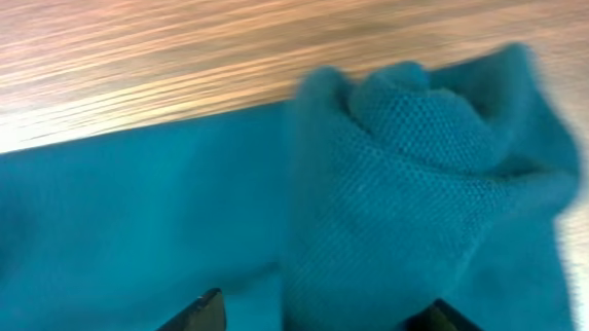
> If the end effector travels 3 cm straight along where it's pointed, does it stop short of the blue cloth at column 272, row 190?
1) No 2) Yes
2)
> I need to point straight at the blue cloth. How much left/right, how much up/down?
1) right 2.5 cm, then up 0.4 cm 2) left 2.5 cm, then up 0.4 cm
2)
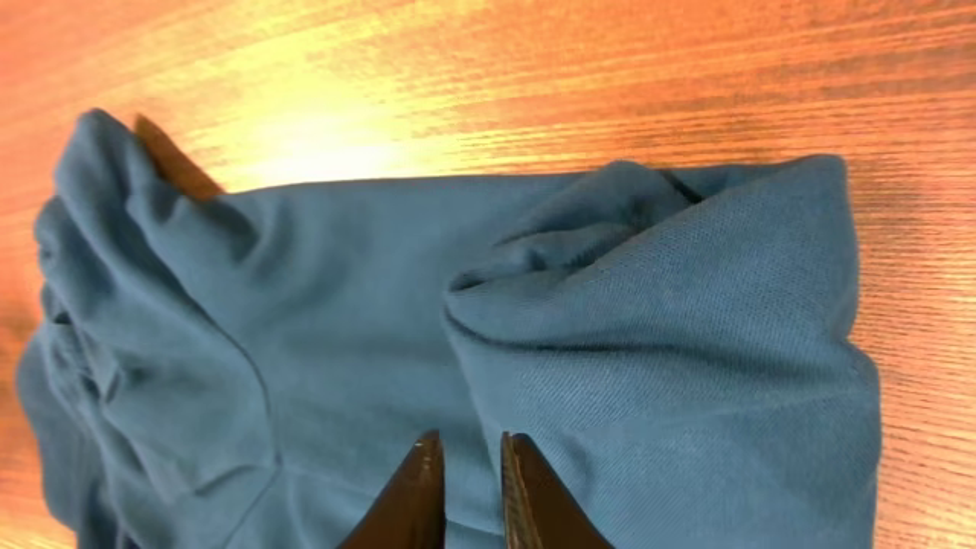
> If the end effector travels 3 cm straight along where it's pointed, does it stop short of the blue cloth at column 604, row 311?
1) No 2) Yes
2)
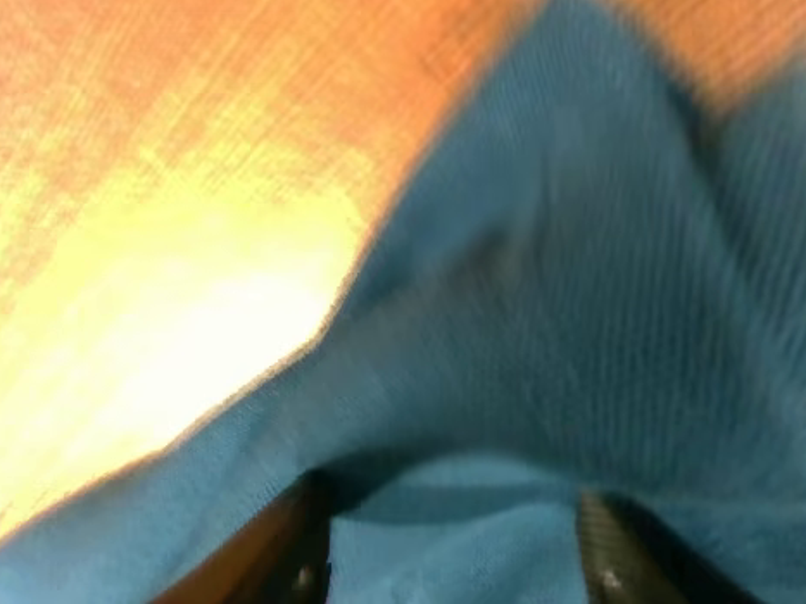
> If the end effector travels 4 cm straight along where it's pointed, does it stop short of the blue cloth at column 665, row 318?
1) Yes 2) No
2)
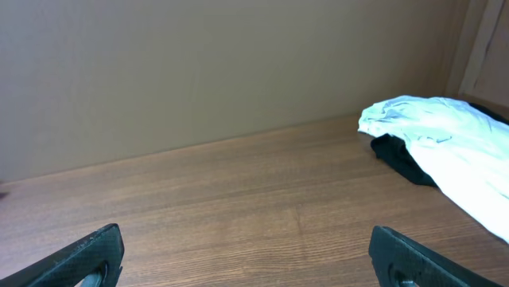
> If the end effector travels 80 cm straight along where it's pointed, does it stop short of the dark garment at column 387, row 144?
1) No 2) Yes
1)
